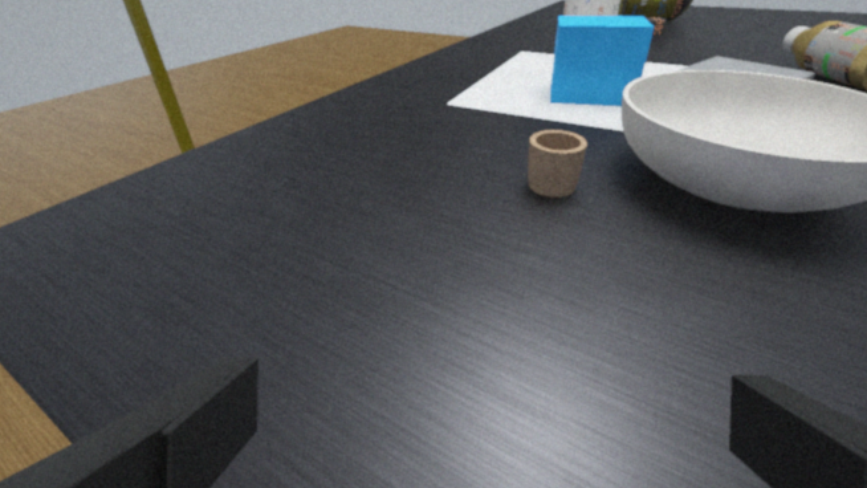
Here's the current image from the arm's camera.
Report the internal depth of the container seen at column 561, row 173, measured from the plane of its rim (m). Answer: 0.029
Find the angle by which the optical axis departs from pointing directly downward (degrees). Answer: 52
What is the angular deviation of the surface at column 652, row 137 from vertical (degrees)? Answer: 6
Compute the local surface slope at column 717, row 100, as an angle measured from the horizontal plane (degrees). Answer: 68
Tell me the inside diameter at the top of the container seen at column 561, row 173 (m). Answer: 0.028
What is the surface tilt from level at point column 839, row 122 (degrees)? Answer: 70
